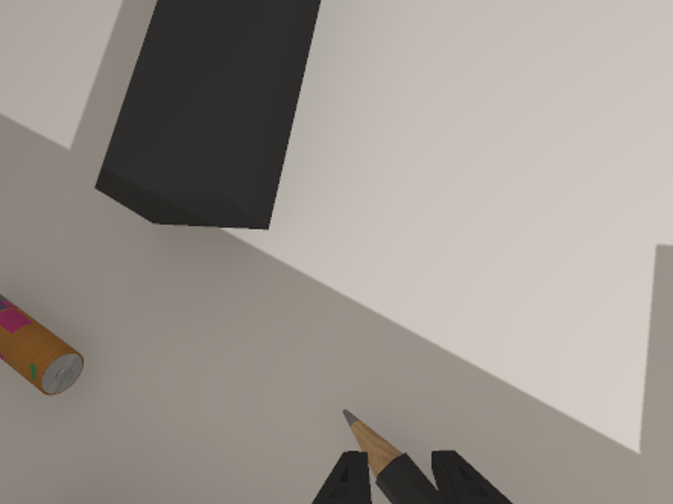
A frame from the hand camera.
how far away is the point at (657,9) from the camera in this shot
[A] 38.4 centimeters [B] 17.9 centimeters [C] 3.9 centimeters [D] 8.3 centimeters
B
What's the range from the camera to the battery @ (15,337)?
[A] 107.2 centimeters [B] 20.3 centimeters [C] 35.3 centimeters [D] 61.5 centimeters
B
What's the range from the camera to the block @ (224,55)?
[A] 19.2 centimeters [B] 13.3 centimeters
A
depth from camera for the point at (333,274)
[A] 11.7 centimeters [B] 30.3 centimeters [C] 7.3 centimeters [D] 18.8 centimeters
D
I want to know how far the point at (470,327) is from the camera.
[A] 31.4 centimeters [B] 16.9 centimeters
B
